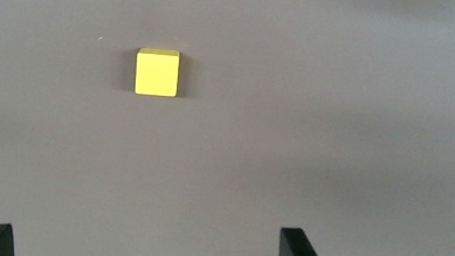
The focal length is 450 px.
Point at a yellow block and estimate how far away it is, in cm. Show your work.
Position in the image: (158, 66)
Edges: (155, 95), (158, 49)
Size in the image = sqrt((158 - 155)^2 + (95 - 49)^2) = 46 px
True size ≈ 5.7 cm
Distance from the camera = focal length * true size / size in the image = 450 * 5.7 / 46 = 55.8 cm
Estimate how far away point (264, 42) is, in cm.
57.8
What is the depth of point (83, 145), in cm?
61.3
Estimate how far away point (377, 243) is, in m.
0.631
